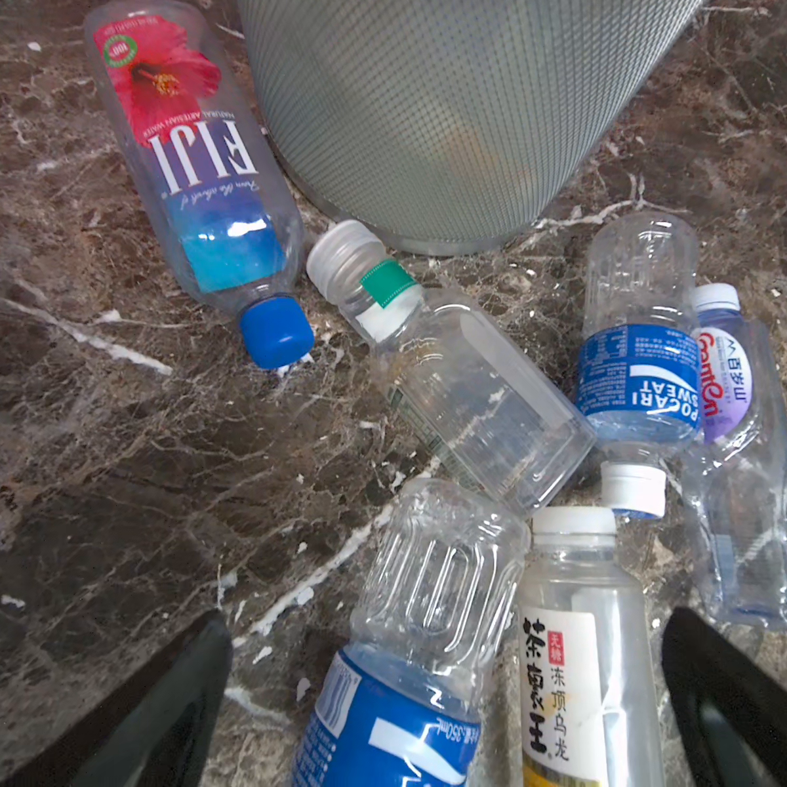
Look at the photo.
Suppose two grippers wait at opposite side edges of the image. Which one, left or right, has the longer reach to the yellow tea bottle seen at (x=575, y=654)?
left
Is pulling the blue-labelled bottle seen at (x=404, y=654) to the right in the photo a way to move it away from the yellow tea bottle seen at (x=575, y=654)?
no
